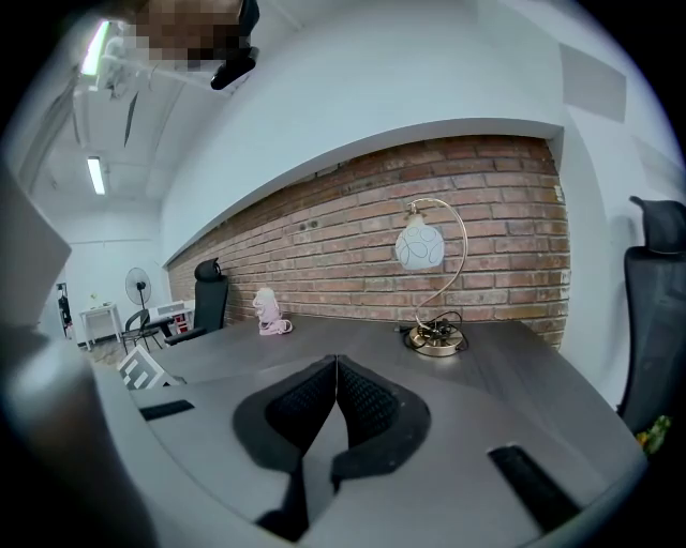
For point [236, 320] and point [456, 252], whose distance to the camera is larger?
point [236, 320]
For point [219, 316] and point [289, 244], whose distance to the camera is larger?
point [219, 316]
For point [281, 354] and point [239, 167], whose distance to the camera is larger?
point [239, 167]
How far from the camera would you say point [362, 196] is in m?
0.610
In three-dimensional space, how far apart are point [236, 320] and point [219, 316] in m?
0.230
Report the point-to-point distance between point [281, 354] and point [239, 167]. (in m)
0.991
